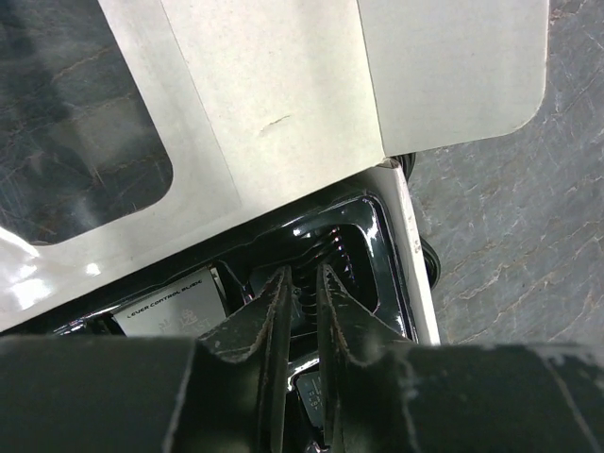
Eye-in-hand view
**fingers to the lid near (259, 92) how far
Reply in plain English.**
Measured from the fingertips, the lid near (259, 92) is 7.2 cm away.

